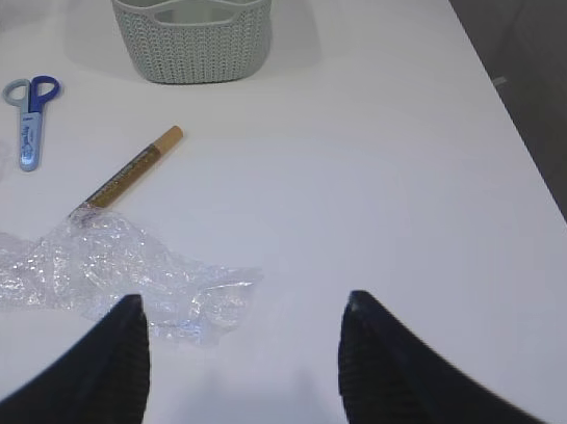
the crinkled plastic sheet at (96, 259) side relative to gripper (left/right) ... Left
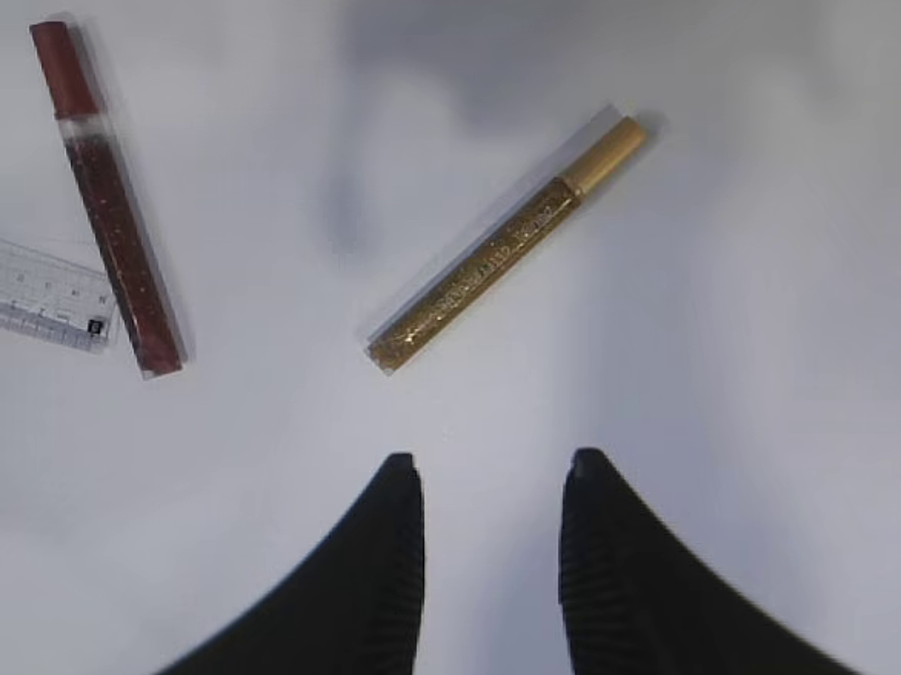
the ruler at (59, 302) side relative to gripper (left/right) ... Left
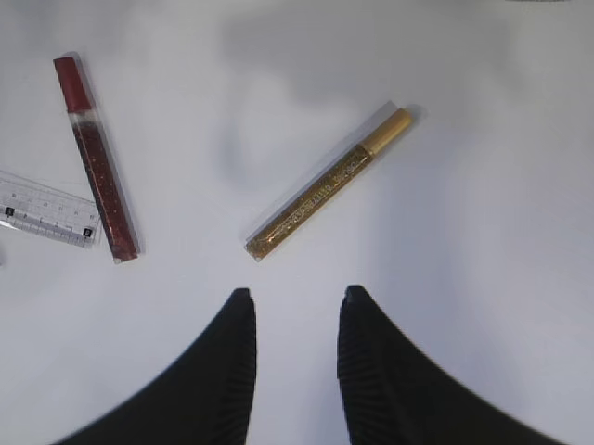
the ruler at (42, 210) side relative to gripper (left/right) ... Left
